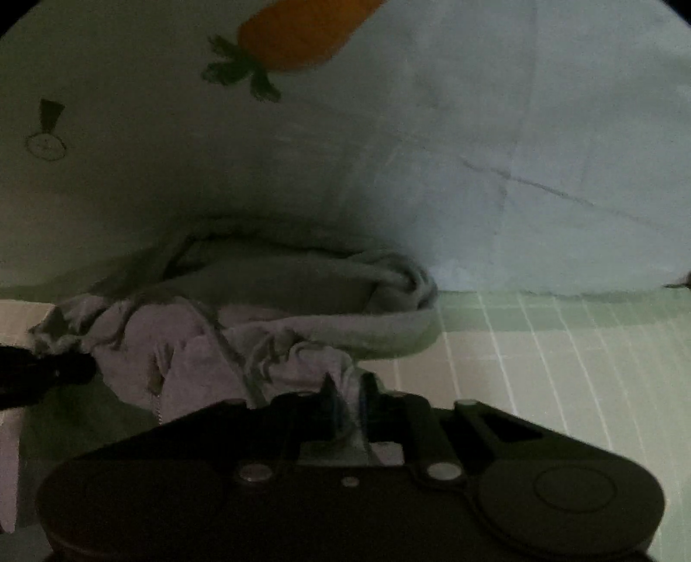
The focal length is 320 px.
The camera sees pixel (459, 469) at a depth of 0.053 m.
The range from the camera to pixel (168, 357) is 0.157 m.
The Euclidean distance from pixel (130, 495) to pixel (459, 469) measures 0.063 m.
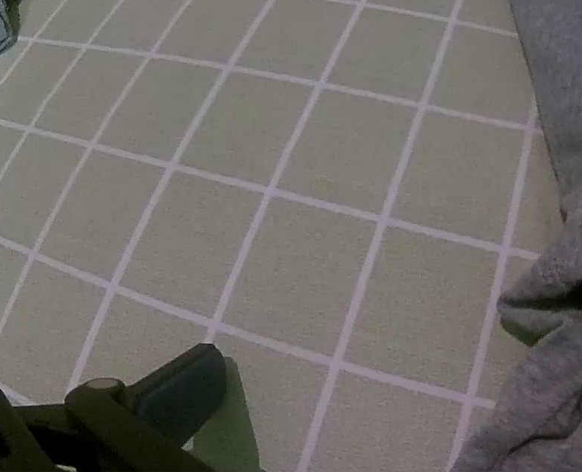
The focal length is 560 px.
The camera sees pixel (334, 193) at a depth of 0.177 m.
The range from the camera to pixel (353, 248) is 0.167 m.
The Euclidean distance from pixel (263, 141) to pixel (25, 229) measures 0.095 m.
